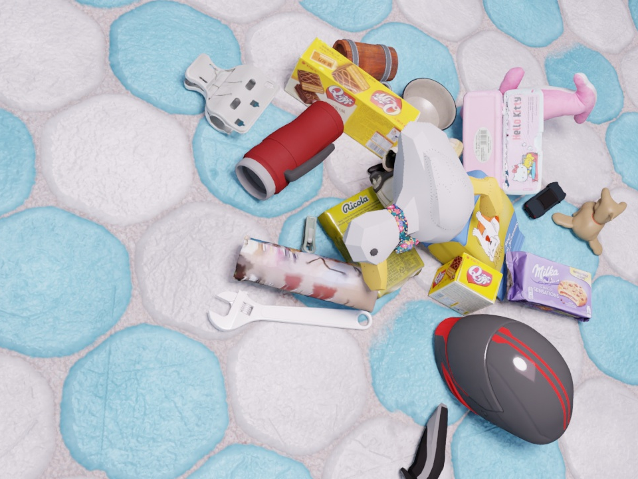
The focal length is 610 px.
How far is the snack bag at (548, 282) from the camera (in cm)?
115.5
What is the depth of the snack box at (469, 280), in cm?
107.6
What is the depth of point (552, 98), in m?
1.14
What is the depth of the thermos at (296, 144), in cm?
104.2
